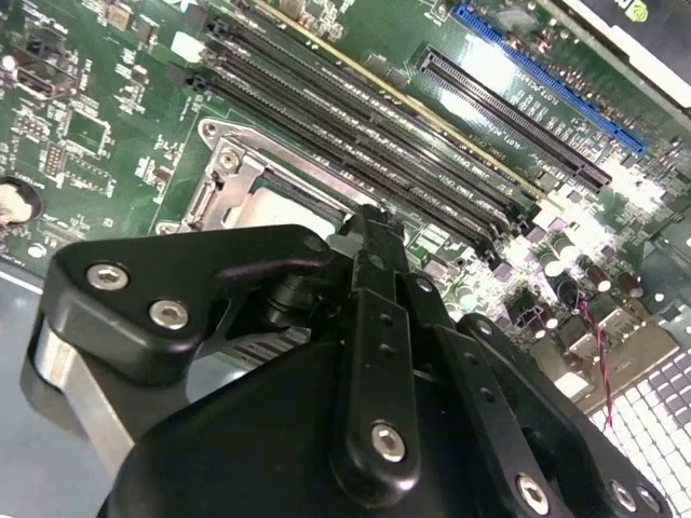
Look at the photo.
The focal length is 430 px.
point (x=389, y=277) vs point (x=147, y=282) nearer camera = Point (x=147, y=282).
depth at point (x=348, y=22) = 15.3 cm.
lens-to-point (x=637, y=267) distance = 19.8 cm.
measured distance point (x=463, y=423) to point (x=389, y=277) = 4.9 cm.
depth of point (x=554, y=126) = 16.8 cm.
depth of point (x=463, y=423) = 7.6 cm.
dist point (x=290, y=411) to point (x=147, y=282) = 3.3 cm.
line length point (x=348, y=22) to point (x=554, y=126) = 8.9 cm.
